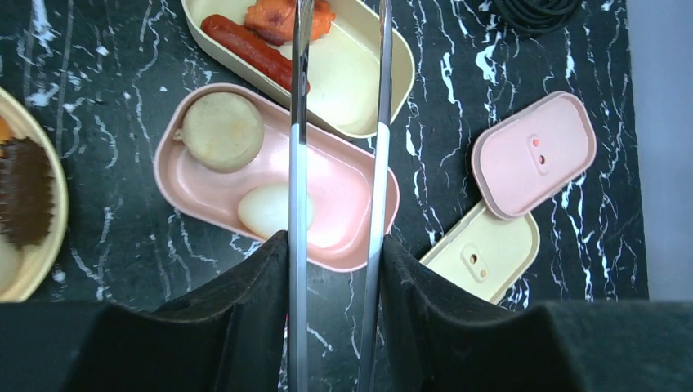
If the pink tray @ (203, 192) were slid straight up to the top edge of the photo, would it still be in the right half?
No
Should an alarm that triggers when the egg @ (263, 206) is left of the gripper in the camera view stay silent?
No
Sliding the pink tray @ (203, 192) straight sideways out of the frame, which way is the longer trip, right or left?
Right
